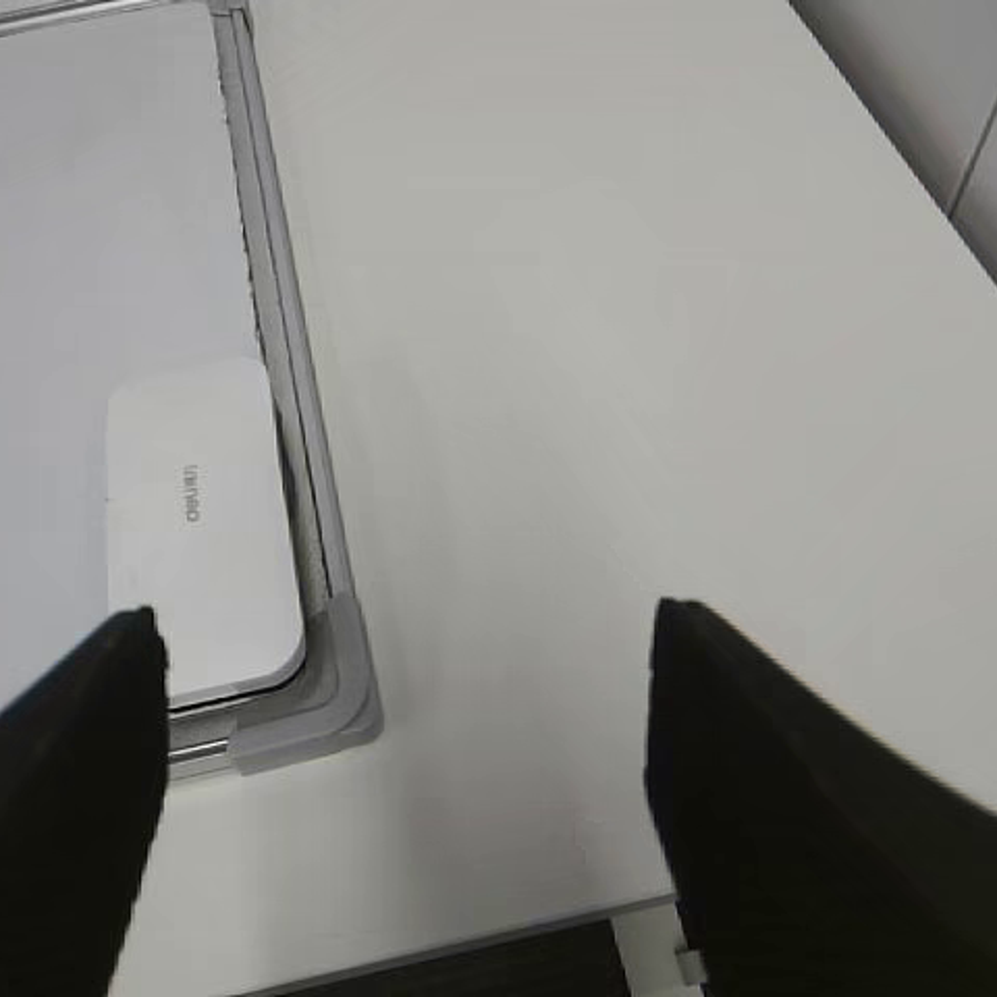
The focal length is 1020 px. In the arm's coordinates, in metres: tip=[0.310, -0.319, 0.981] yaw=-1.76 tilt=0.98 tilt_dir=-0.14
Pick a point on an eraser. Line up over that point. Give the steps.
Eraser: at (196, 524)
Going straight down, the gripper lands at: (450, 928)
Gap right in the picture ≈ -0.085 m
Gap up in the picture ≈ 0.131 m
Picture right, in the arm's axes = (cos(yaw), sin(yaw)) = (cos(-1.76), sin(-1.76)) = (-0.188, -0.982)
Picture up, in the arm's axes = (-sin(yaw), cos(yaw)) = (0.982, -0.188)
Move = gap right · picture right + gap up · picture up = -0.085 · (-0.188, -0.982) + 0.131 · (0.982, -0.188) = (0.145, 0.059) m
New position = tip + move = (0.310, -0.319) + (0.145, 0.059) = (0.455, -0.260) m
Distance to move = √(0.145² + 0.059²) = 0.157 m
Already lined up (within 0.02 m)? 0.157 ≥ 0.02, so no
